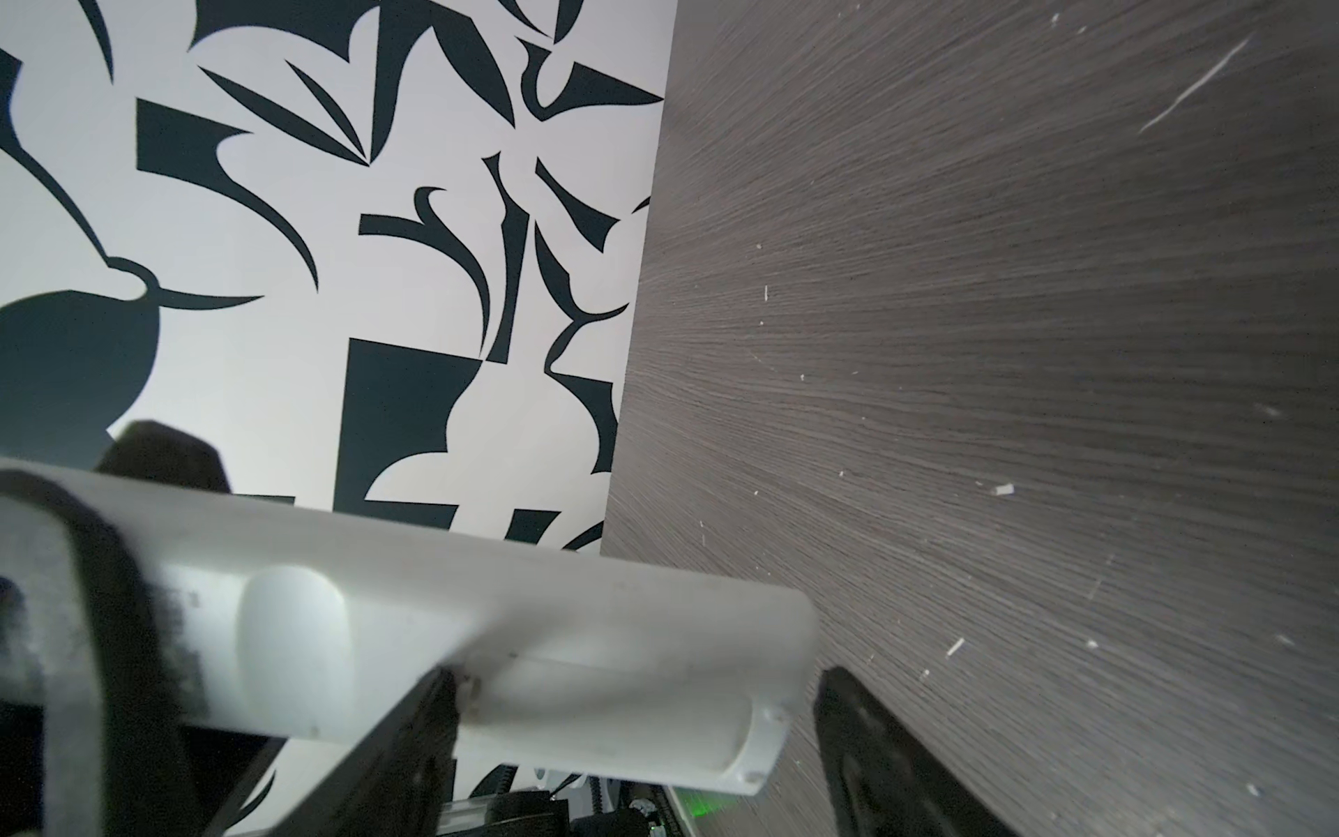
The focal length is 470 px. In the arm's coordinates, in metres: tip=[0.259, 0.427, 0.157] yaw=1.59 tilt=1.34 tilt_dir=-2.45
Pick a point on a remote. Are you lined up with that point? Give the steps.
Remote: at (507, 615)
Spot straight below the gripper: (633, 689)
Offset right in the image ≈ 0.000 m
Offset up in the image ≈ 0.013 m
Image right, in the arm's axes = (cos(yaw), sin(yaw)) = (cos(1.59), sin(1.59)) = (-0.019, 1.000)
Image up, in the arm's axes = (-sin(yaw), cos(yaw)) = (-1.000, -0.019)
Move = offset right × image right + offset up × image up = 0.000 × (-0.019, 1.000) + 0.013 × (-1.000, -0.019) = (-0.013, 0.000) m
Goal = tip + move = (0.259, 0.427) + (-0.013, 0.000) = (0.246, 0.427) m
Distance to move = √((-0.013)² + 0.000²) = 0.013 m
Lined up (within 0.02 m)? 0.013 < 0.02, so yes
